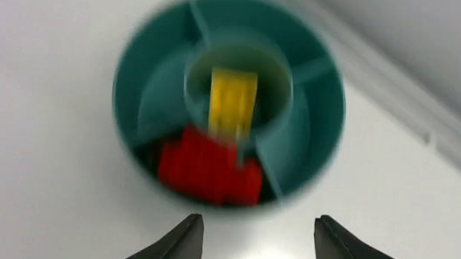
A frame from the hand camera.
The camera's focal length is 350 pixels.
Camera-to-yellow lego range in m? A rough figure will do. 0.20 m
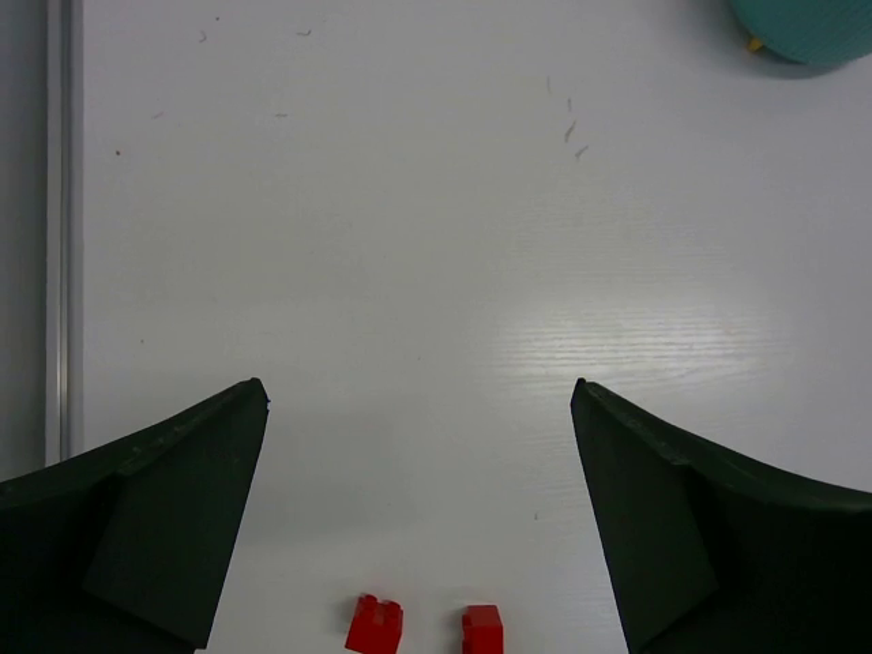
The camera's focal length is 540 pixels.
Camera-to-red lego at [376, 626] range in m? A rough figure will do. 0.32 m
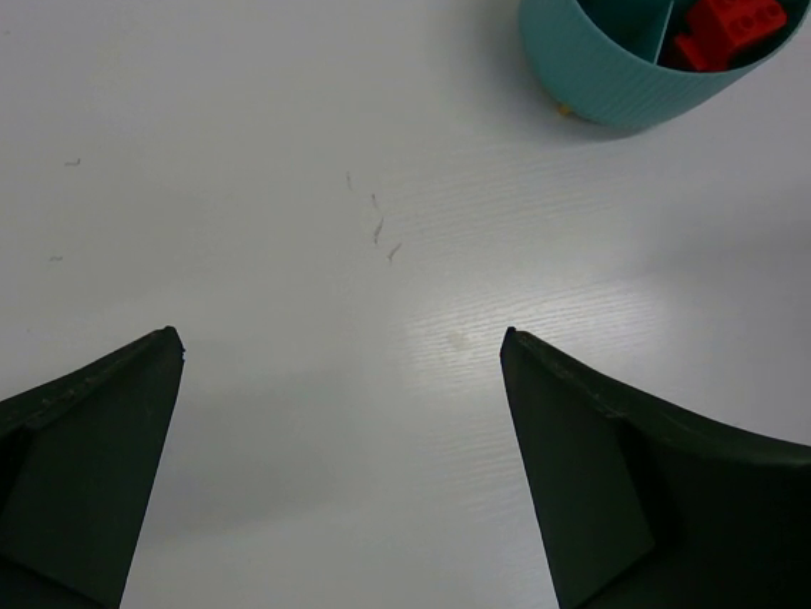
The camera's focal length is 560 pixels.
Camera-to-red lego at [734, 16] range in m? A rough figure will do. 0.29 m
